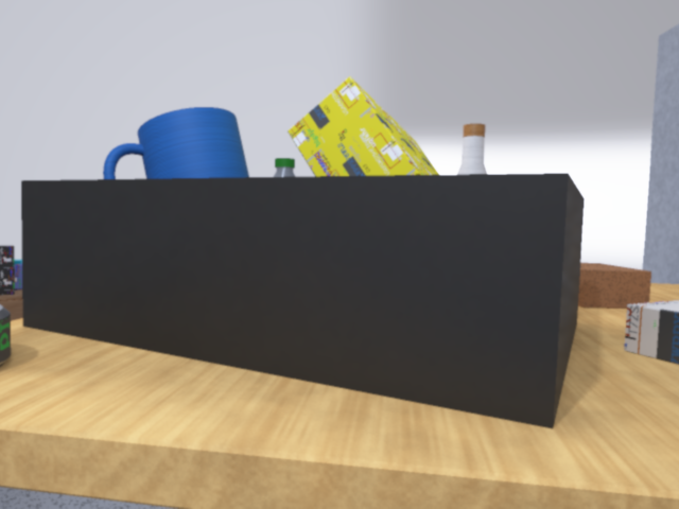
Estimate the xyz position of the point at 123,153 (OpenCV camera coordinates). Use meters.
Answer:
(-0.186, -0.087, 0.452)

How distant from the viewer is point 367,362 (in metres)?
0.298

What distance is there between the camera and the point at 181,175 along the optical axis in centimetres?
43.9

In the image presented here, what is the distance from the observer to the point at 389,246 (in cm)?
28.9

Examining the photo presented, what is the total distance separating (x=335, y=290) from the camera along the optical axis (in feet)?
0.999

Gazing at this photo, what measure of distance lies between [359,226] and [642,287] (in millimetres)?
480

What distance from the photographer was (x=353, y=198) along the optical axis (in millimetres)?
297

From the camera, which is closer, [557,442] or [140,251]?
[557,442]

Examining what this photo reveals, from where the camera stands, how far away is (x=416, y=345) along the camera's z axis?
286 millimetres

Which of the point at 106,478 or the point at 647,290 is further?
the point at 647,290

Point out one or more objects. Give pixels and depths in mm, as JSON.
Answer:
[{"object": "box", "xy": [612, 286], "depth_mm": 633}]

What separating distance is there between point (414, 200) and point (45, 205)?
0.298 m

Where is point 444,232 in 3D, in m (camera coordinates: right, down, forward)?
(0.053, -0.011, 0.277)

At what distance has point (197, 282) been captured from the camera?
13.66 inches

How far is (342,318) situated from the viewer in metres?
0.304

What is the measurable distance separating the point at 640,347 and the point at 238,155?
354 millimetres

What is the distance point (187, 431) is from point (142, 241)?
171mm
